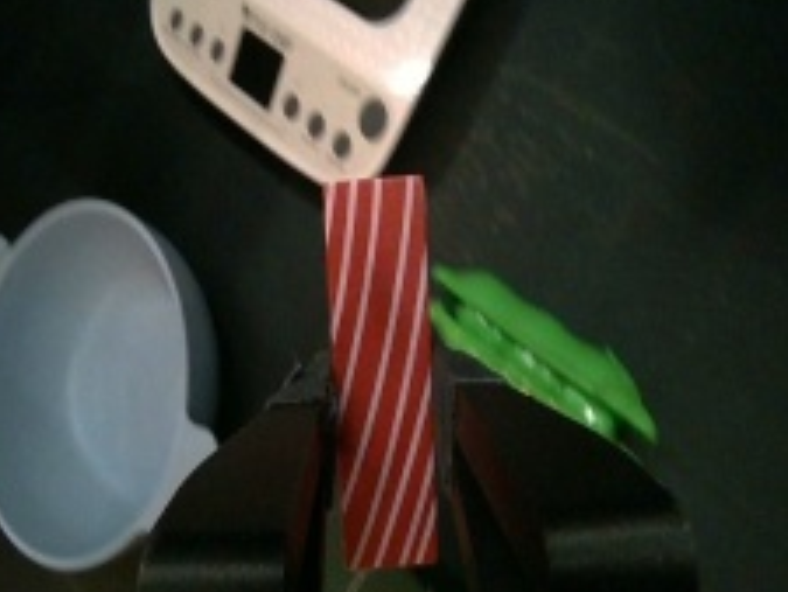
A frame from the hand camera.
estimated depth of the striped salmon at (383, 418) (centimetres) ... 13
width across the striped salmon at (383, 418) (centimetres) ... 2
